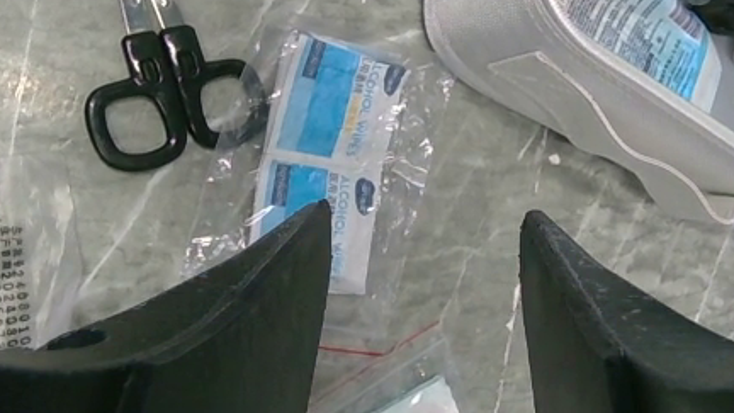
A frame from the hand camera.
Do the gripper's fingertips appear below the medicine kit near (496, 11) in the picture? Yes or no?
Yes.
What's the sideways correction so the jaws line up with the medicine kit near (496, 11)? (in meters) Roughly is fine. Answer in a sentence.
With respect to the gripper tips, the lateral displacement of the medicine kit near (496, 11) is 0.02 m right.
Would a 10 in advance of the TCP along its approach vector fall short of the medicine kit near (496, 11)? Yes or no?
No
